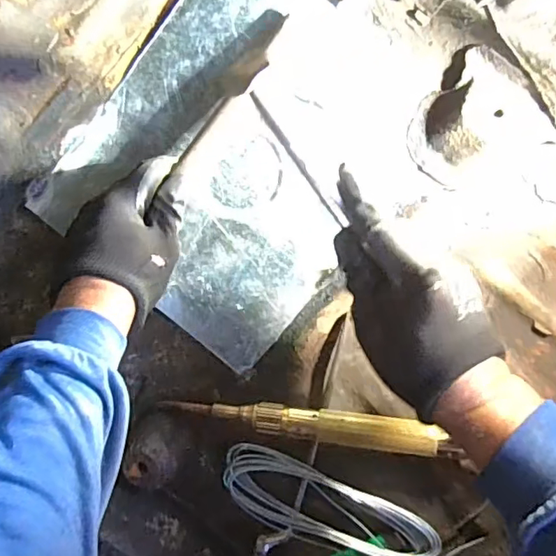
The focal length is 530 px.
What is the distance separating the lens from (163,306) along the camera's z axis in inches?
20.38

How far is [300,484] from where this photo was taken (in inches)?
20.37

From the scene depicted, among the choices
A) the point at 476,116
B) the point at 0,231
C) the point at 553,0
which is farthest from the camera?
the point at 0,231

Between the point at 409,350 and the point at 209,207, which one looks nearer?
the point at 409,350

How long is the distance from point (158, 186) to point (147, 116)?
0.314 ft

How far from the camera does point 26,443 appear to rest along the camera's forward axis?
309mm

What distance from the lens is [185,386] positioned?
522 millimetres

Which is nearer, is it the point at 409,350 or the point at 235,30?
the point at 409,350

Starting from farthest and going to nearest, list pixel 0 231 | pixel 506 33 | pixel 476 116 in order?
pixel 0 231 → pixel 476 116 → pixel 506 33

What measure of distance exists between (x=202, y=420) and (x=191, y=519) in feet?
0.283

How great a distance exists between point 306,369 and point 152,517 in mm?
190

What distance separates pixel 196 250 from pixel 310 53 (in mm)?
212

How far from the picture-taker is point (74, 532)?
0.305m

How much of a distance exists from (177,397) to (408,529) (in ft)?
0.803

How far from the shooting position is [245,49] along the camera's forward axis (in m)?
0.458

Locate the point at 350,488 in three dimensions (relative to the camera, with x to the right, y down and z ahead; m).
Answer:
(0.068, 0.196, 0.519)

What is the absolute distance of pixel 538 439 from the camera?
31.3 centimetres

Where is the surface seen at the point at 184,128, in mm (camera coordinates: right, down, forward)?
(-88, -142, 484)

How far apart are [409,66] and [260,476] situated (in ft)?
1.313

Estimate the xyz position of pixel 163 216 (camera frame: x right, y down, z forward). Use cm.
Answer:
(-9.2, -5.1, 41.9)

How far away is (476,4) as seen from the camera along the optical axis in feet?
1.221

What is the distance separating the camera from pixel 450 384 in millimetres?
336

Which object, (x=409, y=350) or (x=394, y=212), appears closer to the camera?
(x=409, y=350)
